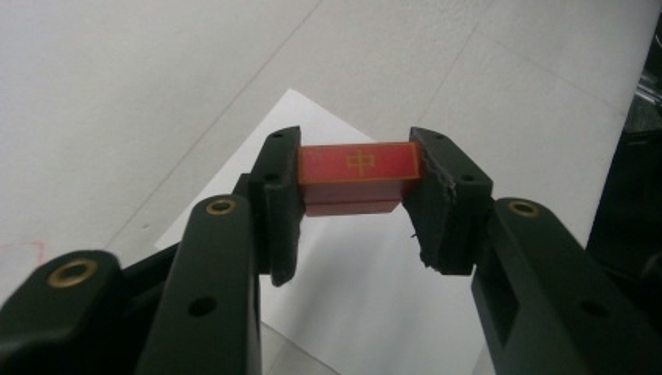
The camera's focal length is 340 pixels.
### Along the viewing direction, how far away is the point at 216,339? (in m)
0.046 m.

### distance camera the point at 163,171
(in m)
0.167 m.

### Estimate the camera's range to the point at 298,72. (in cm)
19.3 cm.

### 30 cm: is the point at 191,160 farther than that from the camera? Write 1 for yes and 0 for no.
0

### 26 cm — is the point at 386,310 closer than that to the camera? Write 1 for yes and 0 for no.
1

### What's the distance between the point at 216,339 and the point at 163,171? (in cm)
14.1 cm.

